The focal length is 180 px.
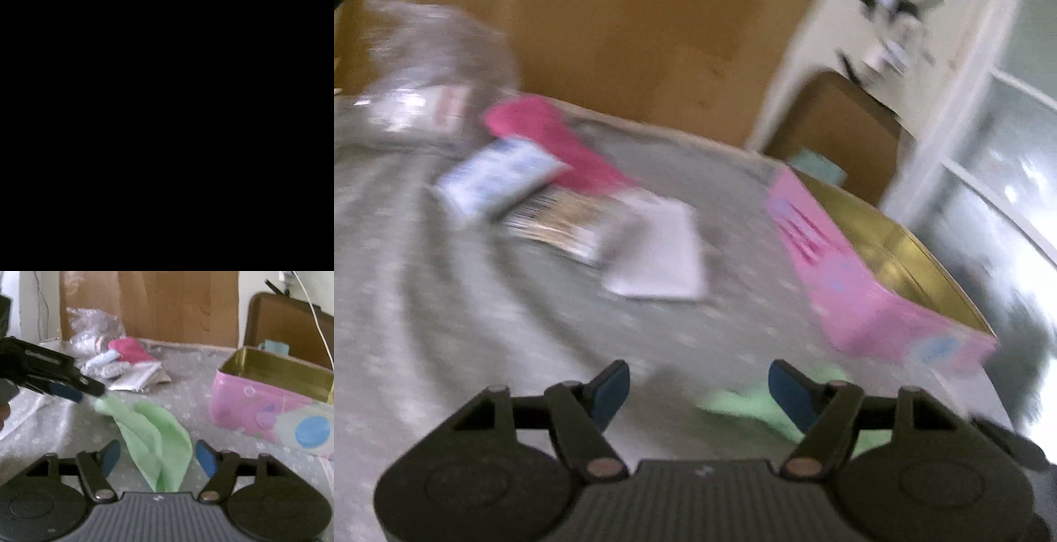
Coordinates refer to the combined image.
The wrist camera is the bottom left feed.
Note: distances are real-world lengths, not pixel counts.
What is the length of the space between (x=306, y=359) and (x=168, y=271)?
519mm

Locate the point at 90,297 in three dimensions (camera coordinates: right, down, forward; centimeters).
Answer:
(-29.4, -42.9, 55.9)

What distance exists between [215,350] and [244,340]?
10.1cm

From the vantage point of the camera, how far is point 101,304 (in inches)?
22.19

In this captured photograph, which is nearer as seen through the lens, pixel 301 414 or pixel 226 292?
pixel 301 414

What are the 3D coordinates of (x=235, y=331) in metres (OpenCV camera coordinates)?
(0.218, -0.234, 0.498)

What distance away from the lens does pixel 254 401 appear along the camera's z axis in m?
0.189

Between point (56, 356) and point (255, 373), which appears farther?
point (255, 373)

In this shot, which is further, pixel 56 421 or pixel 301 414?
pixel 56 421

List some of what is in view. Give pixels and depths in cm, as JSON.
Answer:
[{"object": "pink tin", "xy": [278, 410], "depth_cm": 17.6}]

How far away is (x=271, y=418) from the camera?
7.27 inches

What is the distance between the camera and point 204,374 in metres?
0.414

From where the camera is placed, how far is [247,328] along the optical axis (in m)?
0.469

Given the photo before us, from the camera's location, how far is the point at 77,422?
0.740 ft

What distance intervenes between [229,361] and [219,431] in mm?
138

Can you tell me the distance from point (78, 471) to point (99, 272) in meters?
0.711

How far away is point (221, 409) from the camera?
0.218 metres

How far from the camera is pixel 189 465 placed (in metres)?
0.167
